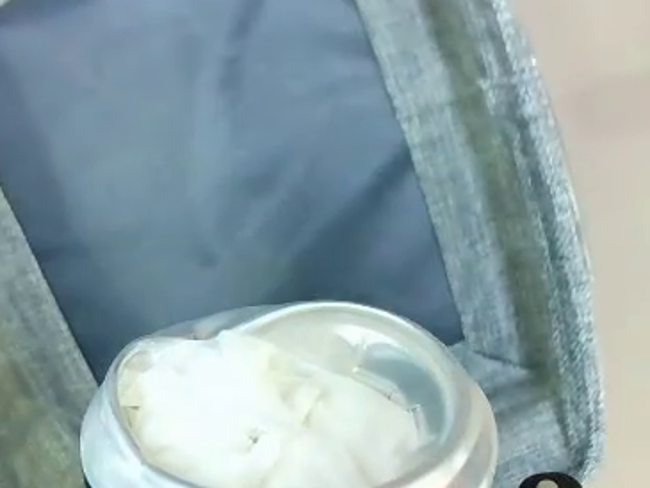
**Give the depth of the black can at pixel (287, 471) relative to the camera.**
89 millimeters

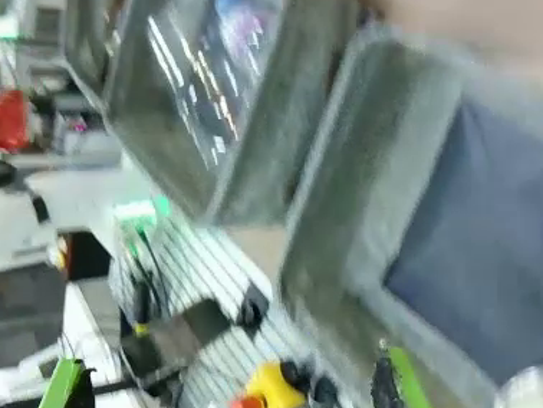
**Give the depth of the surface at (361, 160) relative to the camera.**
367 millimeters

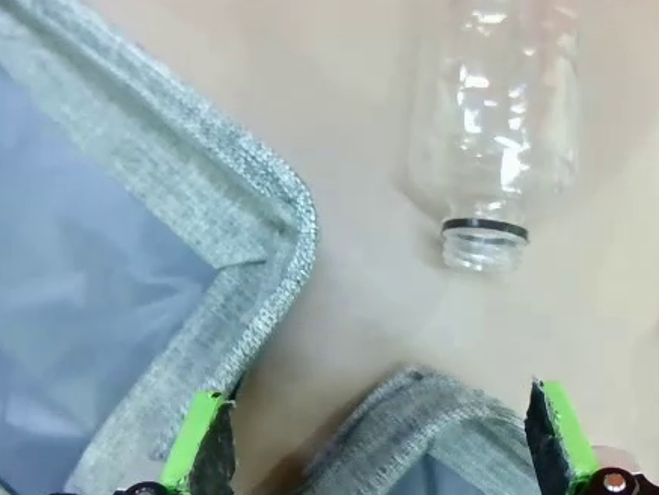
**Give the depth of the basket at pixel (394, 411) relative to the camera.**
203 millimeters

